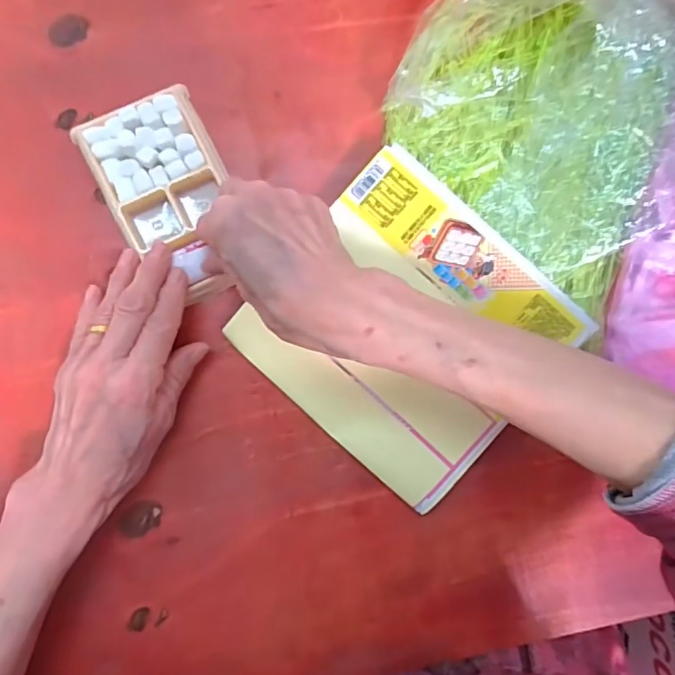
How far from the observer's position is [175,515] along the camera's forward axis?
0.321m

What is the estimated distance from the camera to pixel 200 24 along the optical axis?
34.4cm

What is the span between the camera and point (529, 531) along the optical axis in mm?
326

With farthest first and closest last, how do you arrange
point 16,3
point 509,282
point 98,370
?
point 16,3
point 509,282
point 98,370

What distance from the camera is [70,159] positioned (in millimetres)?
335

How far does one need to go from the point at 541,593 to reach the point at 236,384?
0.249 meters

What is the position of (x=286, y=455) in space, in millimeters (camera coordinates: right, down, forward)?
(-33, 77, 324)

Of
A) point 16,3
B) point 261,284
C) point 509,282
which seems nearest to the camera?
point 261,284

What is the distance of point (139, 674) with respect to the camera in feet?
1.021

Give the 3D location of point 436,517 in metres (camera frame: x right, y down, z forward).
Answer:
(0.066, 0.119, 0.323)

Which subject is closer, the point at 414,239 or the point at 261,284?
the point at 261,284

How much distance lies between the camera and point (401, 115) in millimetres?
336

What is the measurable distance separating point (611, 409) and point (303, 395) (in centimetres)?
18.2

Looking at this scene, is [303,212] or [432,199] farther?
[432,199]

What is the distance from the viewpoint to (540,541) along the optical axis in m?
0.326

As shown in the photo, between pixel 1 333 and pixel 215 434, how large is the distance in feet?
0.494

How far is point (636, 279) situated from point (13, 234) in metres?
0.405

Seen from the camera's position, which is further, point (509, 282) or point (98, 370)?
point (509, 282)

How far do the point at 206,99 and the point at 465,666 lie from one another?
0.419 m

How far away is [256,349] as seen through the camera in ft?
1.060

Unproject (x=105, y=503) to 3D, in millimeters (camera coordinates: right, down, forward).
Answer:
(-133, 95, 290)

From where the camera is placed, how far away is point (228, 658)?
0.313 m

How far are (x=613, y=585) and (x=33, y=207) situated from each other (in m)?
0.468
